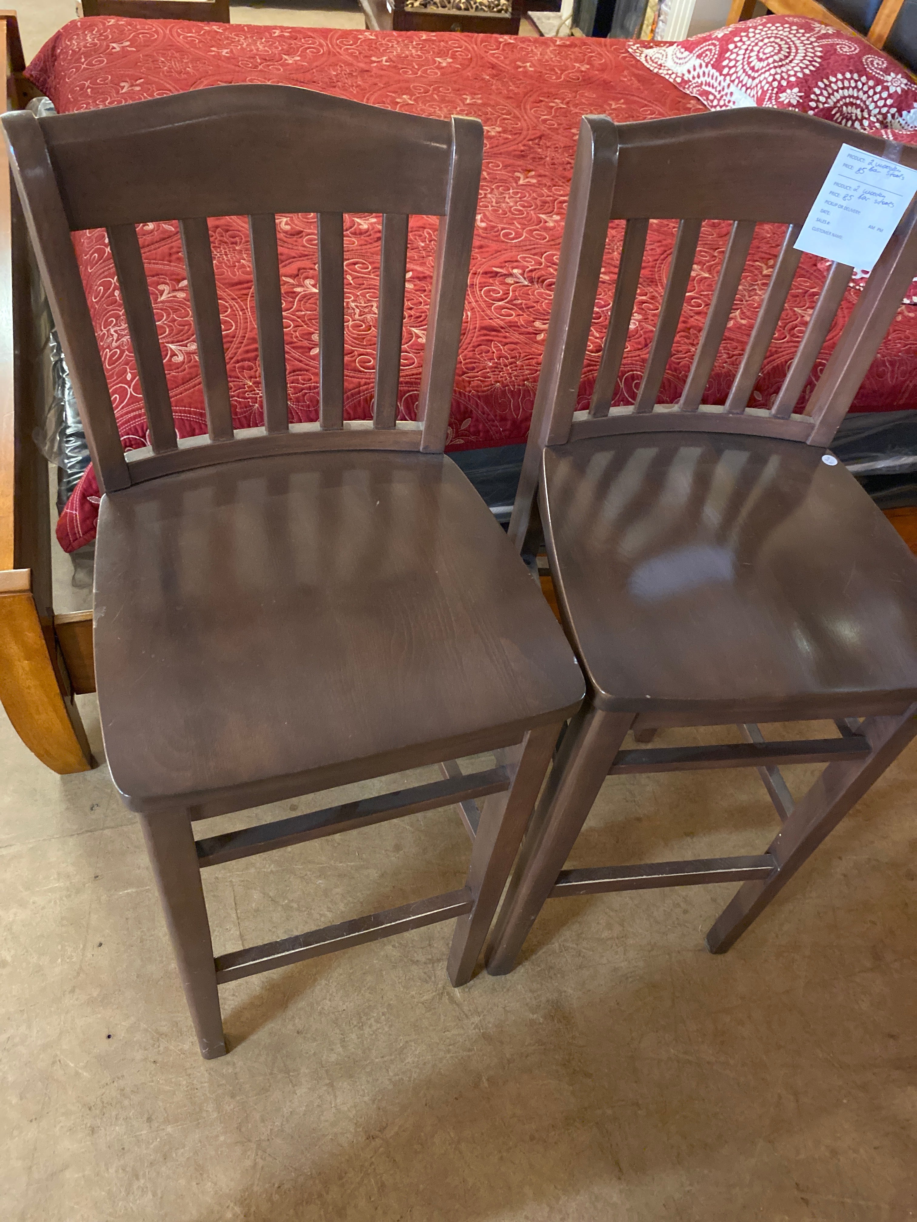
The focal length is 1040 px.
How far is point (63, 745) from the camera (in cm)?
157.3
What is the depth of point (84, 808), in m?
1.640
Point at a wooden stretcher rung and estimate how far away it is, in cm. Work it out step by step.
Pixel: (350, 815)
Opposite edges: (198, 854), (509, 776)
Size in the image = sqrt((509 - 198)**2 + (854 - 776)**2) = 321 px
Actual size ~ 36.0 cm
Depth = focal length * actual size / size in the image = 1040 * 36.0 / 321 = 116.6 cm
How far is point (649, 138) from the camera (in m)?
1.175
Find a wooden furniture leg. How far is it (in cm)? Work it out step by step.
Pixel: (498, 845)
Opposite edges: (454, 984), (539, 727)
Size in the image = sqrt((539 - 454)**2 + (984 - 727)**2) = 271 px
Actual size ~ 33.6 cm
Depth = focal length * actual size / size in the image = 1040 * 33.6 / 271 = 128.9 cm
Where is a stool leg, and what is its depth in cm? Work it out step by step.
Pixel: (555, 829)
Opposite edges: (492, 975), (604, 714)
Size in the image = sqrt((604 - 492)**2 + (975 - 714)**2) = 284 px
Actual size ~ 35.4 cm
Depth = focal length * actual size / size in the image = 1040 * 35.4 / 284 = 129.6 cm
